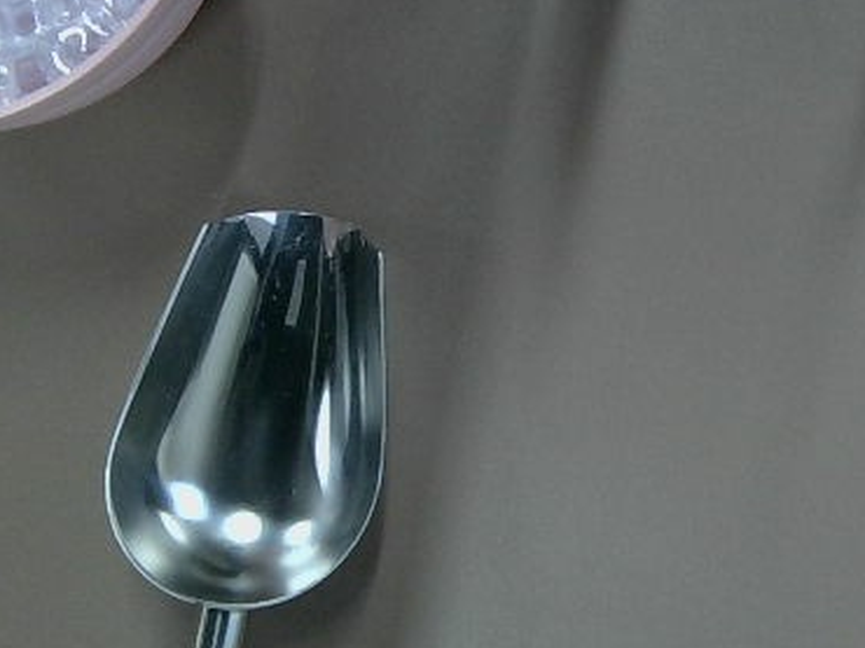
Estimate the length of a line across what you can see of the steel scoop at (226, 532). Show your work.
Physical size ~ 8.8 cm
Opposite edges: (113, 532), (365, 532)
Size in the image = 365 - 113 = 252 px
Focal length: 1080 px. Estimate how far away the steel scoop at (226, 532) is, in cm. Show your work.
Depth = focal length * physical size / size in the image = 1080 * 8.8 / 252 = 37.7 cm
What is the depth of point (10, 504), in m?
0.427
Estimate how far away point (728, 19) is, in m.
0.431
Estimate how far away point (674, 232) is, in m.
0.427
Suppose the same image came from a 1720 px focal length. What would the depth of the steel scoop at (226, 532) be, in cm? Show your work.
Depth = focal length * physical size / size in the image = 1720 * 8.8 / 252 = 60.1 cm
